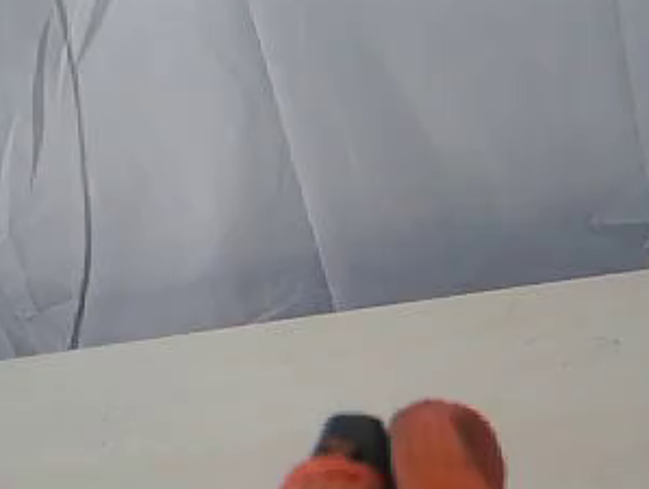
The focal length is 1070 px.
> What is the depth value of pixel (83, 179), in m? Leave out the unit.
0.849
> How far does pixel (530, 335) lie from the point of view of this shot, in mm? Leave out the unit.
641
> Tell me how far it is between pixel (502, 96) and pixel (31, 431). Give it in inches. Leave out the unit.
15.1
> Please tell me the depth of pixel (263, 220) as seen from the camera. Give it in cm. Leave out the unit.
82.9
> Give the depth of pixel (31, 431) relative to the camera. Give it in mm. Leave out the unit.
686
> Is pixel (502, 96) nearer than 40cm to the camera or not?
no
